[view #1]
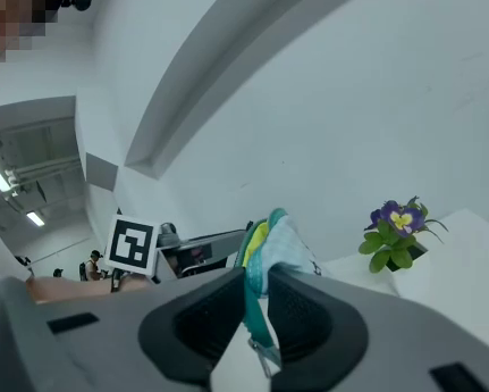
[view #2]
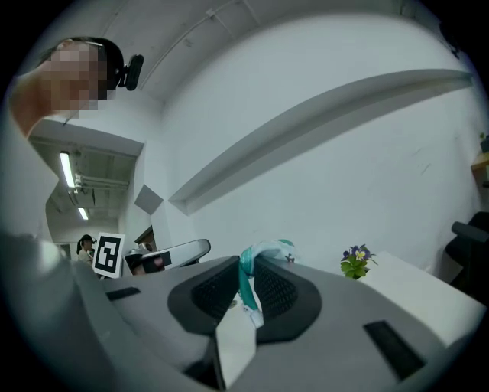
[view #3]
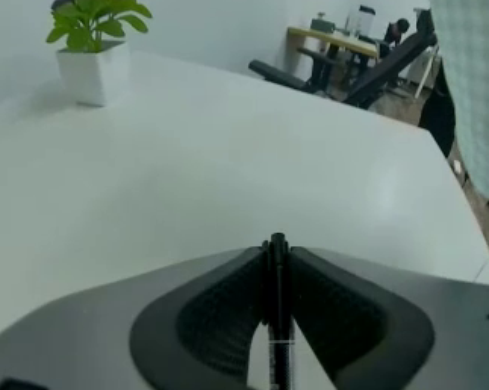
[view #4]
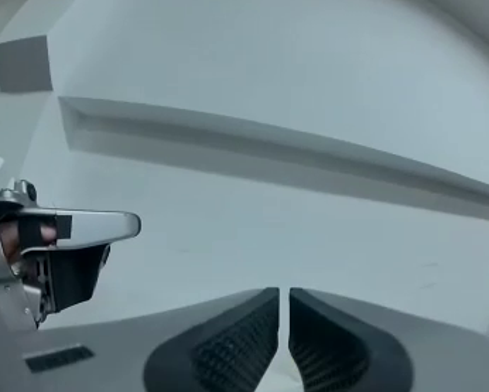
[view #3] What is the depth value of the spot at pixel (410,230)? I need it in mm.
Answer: Maybe 180 millimetres.
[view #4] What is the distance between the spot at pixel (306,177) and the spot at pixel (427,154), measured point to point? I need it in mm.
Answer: Roughly 521 millimetres.
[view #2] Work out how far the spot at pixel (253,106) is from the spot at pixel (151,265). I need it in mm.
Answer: About 713 millimetres.
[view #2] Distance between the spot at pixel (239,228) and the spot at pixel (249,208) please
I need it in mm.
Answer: approx 144 millimetres
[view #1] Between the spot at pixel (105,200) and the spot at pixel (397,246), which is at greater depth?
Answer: I'd go with the spot at pixel (105,200).
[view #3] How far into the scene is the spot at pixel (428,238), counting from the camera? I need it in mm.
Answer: Roughly 175 millimetres from the viewpoint.
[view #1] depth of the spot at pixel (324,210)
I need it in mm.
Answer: The spot at pixel (324,210) sits about 474 millimetres away.
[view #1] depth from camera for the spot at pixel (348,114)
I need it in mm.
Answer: About 353 millimetres.
